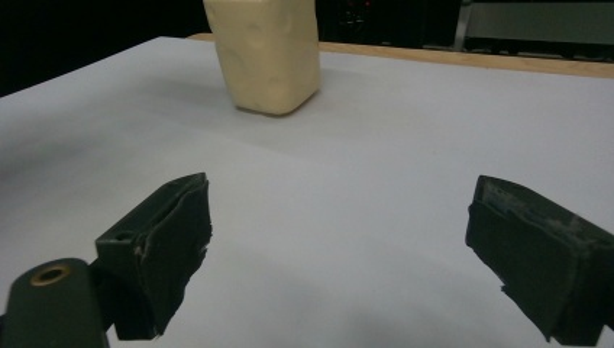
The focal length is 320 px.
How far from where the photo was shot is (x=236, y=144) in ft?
0.96

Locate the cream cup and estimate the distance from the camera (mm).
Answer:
(264, 50), 272 mm

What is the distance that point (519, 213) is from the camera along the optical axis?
7.2cm

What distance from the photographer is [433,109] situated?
0.30 m

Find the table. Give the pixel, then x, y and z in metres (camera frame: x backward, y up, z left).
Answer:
[348,203], at (-0.218, -0.020, -0.029)

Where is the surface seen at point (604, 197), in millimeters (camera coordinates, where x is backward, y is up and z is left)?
(-197, -15, -188)

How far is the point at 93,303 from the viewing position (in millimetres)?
53

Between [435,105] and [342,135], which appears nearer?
[342,135]

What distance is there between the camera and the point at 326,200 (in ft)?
0.73

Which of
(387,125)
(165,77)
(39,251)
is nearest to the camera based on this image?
(39,251)

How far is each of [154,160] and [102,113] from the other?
0.15 metres

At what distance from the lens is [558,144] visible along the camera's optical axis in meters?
0.24

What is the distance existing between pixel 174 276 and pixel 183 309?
11.5 centimetres

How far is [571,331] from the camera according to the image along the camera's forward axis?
0.06 metres

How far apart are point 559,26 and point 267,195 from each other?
1637 mm

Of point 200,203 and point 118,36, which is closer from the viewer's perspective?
point 200,203

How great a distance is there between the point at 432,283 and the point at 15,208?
1.050 ft

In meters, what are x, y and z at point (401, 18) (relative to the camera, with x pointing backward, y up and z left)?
(-1.605, 0.803, -0.494)

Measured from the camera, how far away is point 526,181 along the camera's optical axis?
21.5cm
